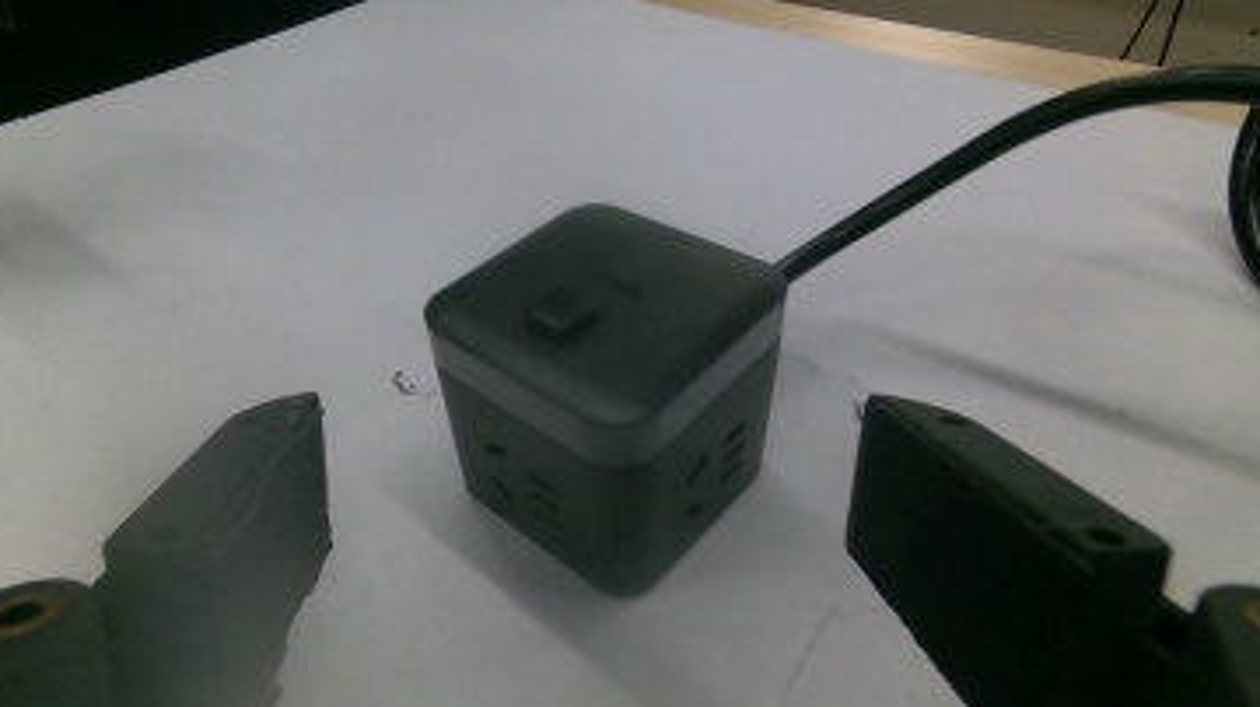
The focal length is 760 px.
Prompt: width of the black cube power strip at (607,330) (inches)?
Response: 3.2 inches.

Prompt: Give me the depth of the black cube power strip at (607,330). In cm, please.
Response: 14.9 centimeters.

